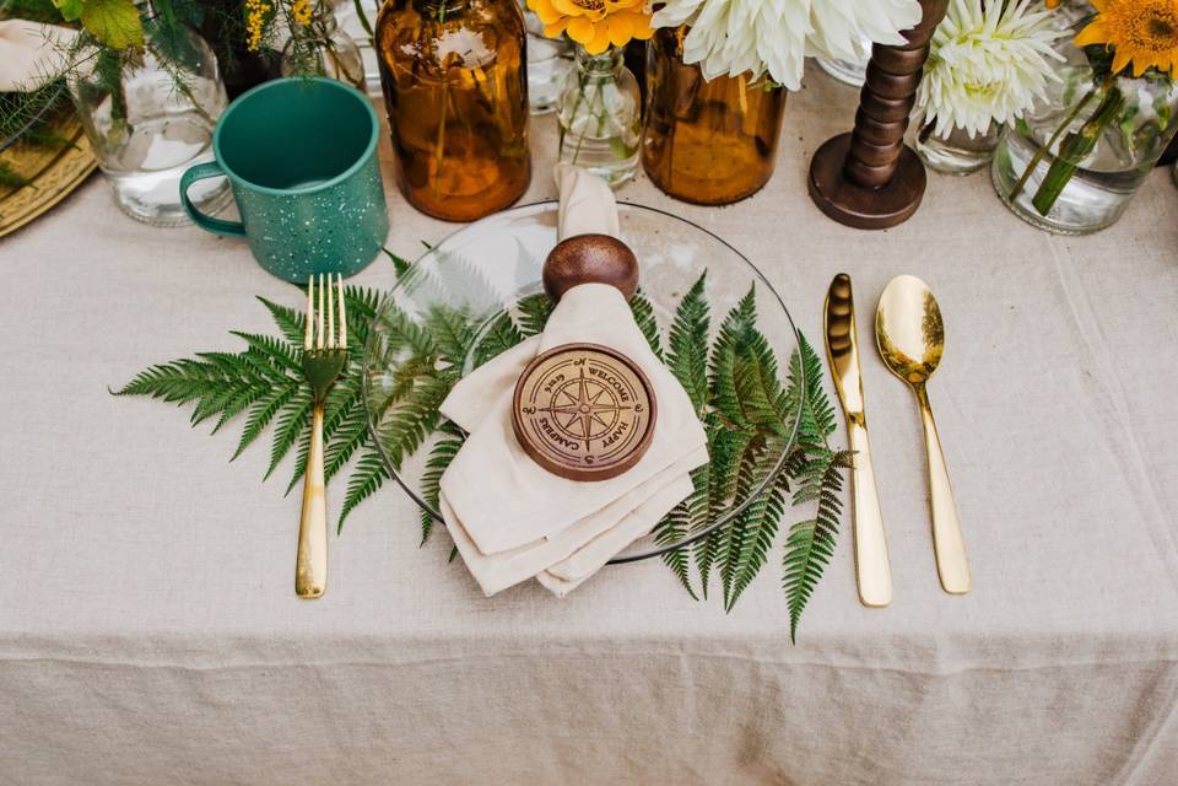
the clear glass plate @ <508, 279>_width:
27 cm.
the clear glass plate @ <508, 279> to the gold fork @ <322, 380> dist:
14 cm.
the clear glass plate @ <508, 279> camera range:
90 cm.
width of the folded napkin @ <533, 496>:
15 cm.
